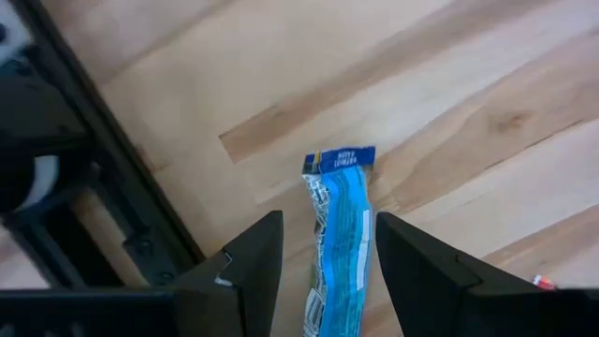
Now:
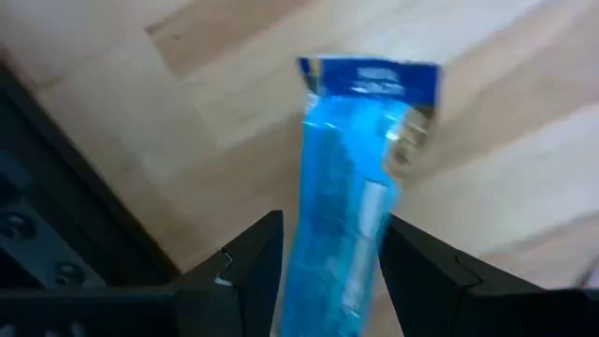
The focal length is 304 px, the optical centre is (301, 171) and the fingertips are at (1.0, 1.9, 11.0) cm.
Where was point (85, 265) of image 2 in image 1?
[177, 274]
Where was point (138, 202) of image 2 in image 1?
[202, 236]
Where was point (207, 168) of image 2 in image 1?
[248, 215]
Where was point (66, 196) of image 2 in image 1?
[170, 231]
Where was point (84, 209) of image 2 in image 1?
[177, 239]
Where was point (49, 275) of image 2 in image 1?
[154, 279]
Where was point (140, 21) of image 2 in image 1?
[216, 132]
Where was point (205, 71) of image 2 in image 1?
[249, 158]
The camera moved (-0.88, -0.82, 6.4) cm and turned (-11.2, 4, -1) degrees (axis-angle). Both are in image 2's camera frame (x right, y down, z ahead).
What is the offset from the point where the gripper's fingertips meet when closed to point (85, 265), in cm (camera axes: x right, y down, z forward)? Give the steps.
Same point in image 1: (177, 274)
Lens distortion: small
Without the rotation = (177, 274) rotated by (11.2, -4, 1) degrees = (156, 211)
Disparity in x = 156 − 85 = 71 px
Pixels from centre = 156 − 301 = -145 px
Depth = (focal length × move right − pixels from centre × move ahead) ÷ disparity = (304 × (-0.88) − (-145) × 6.4) ÷ 71 = (-267.52 − (-928)) ÷ 71 = 660.48 ÷ 71 = 9.3 cm
Right of the camera = (x − centre x) × depth ÷ focal length = (85 − 301) × 9.3 ÷ 304 = -6.6 cm
Down from the camera = (y − centre y) × depth ÷ focal length = (265 − 171) × 9.3 ÷ 304 = 2.9 cm
Offset = (right, down, depth) − fingertips = (-6.6, 2.9, 9.3) − (1.0, 1.9, 11.0) = (-7.6, 1.0, -1.7) cm
If I closed now, would that point be between the fingertips? no
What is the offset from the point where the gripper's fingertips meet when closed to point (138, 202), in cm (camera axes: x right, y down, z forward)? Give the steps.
Same point in image 1: (202, 236)
Lens distortion: small
Without the rotation = (202, 236) rotated by (11.2, -4, 1) degrees = (180, 175)
Disparity in x = 180 − 138 = 42 px
Pixels from centre = 180 − 301 = -121 px
Depth = (focal length × move right − pixels from centre × move ahead) ÷ disparity = (304 × (-0.88) − (-121) × 6.4) ÷ 42 = (-267.52 − (-774.4)) ÷ 42 = 506.88 ÷ 42 = 12.1 cm
Right of the camera = (x − centre x) × depth ÷ focal length = (138 − 301) × 12.1 ÷ 304 = -6.5 cm
Down from the camera = (y − centre y) × depth ÷ focal length = (202 − 171) × 12.1 ÷ 304 = 1.2 cm
Offset = (right, down, depth) − fingertips = (-6.5, 1.2, 12.1) − (1.0, 1.9, 11.0) = (-7.5, -0.7, 1.1) cm
If I closed now, would that point be between the fingertips? no
